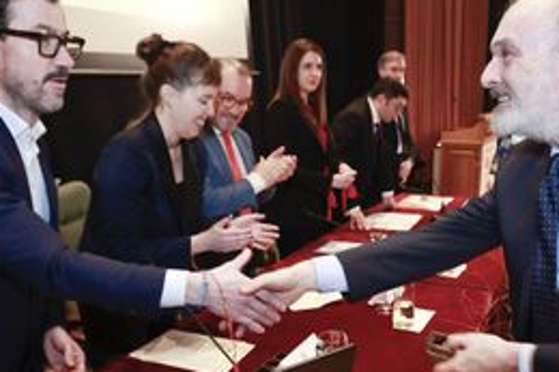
Guess how far point (35, 39) is from the lens. (in m)
Answer:
approx. 1.41 m
Estimate the distance between the camera and the man's eyeglasses at pixel (48, 41). (in m)
Answer:
approx. 1.44 m
Give the depth of point (239, 306) relative to the camera. (in m)
Answer:
approx. 1.46 m
